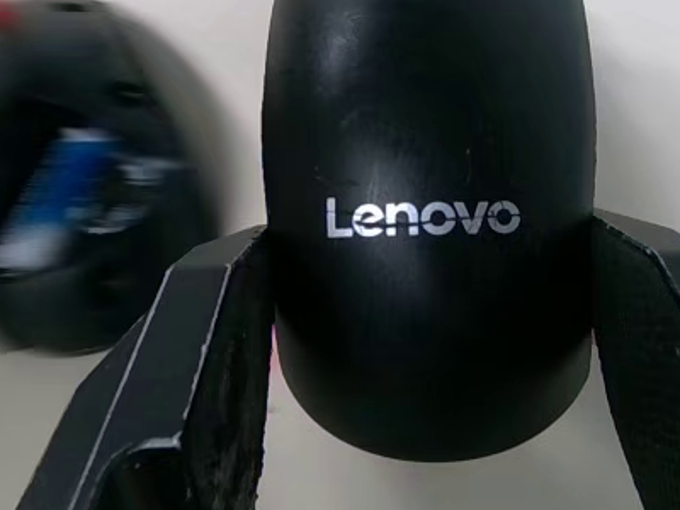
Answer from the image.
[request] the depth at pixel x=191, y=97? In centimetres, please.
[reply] About 18.3 centimetres.
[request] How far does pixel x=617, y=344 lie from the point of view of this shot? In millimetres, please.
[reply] About 85 millimetres.
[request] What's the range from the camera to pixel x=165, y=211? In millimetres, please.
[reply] About 147 millimetres.
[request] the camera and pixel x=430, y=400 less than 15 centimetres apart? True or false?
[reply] True.
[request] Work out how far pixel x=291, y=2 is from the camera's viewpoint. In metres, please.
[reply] About 0.101 metres.
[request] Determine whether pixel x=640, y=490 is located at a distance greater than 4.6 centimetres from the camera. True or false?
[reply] True.
